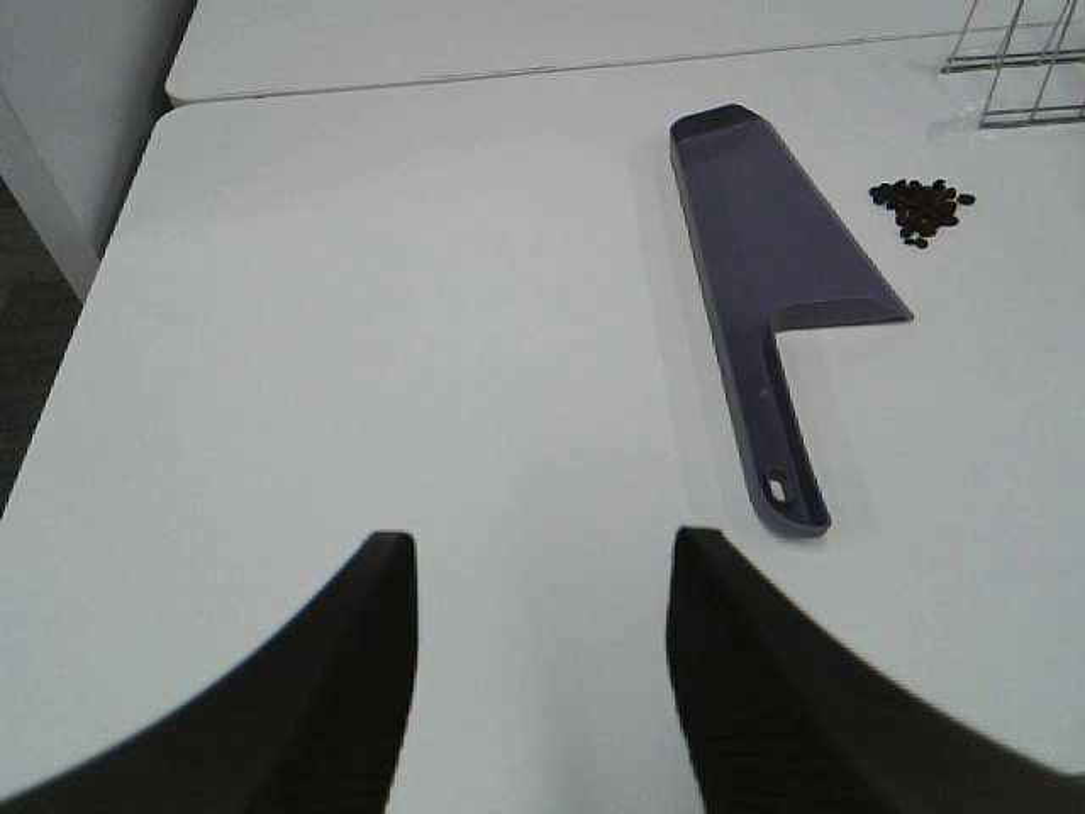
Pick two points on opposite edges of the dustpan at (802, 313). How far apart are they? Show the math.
True size ≈ 11.6 cm
Edges: (712, 334), (894, 292)
Apparent size = √((894 - 712)² + (334 - 292)²) = 187 px
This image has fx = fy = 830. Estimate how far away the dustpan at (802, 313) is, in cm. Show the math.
Depth = focal length × true size / apparent size = 830 × 11.6 / 187 = 51.5 cm
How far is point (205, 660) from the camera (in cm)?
38.0
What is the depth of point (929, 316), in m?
0.496
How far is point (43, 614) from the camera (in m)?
0.399
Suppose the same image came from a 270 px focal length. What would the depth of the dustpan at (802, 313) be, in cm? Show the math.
Depth = focal length × true size / apparent size = 270 × 11.6 / 187 = 16.7 cm
